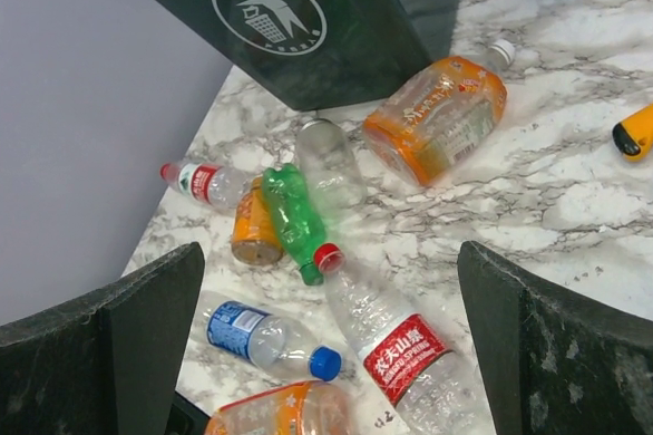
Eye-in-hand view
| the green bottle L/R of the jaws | left |
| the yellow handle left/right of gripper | right |
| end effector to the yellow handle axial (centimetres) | 20 |
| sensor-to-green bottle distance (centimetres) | 52 |
